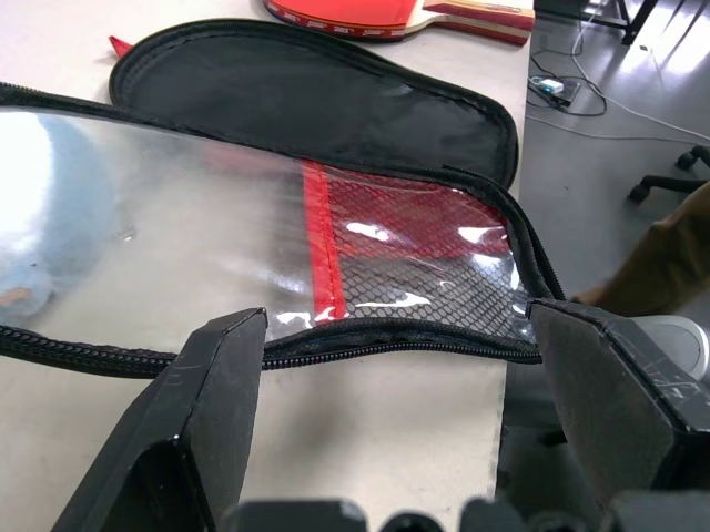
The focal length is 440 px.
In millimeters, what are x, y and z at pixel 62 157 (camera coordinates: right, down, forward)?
(-112, -43, 167)

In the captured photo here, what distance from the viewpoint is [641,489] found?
64 mm

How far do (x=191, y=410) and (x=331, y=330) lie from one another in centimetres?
7.9

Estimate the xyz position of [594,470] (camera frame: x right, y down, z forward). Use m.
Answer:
(0.042, 0.035, 0.076)

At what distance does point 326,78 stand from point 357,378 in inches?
8.98

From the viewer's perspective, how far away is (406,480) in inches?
6.31

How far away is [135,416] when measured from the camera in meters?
0.06

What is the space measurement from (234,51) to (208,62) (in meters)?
0.02

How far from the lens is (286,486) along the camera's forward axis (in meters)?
0.15

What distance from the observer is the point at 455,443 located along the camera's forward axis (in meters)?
0.17

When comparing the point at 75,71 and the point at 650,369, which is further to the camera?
the point at 75,71

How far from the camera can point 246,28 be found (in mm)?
341

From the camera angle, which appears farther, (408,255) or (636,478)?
(408,255)

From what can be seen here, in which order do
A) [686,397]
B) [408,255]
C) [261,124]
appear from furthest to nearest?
[261,124] → [408,255] → [686,397]

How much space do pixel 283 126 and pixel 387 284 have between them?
148 mm

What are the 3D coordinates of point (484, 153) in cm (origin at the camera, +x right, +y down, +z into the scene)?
(8.2, -7.3, 27.8)

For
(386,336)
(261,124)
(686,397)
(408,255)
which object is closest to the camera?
(686,397)

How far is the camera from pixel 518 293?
202 mm

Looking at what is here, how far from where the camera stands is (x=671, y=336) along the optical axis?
16.83 inches

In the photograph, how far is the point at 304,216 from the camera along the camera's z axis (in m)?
0.19

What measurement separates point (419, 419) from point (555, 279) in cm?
9.2

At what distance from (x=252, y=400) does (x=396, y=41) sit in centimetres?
35.9

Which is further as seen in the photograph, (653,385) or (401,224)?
(401,224)
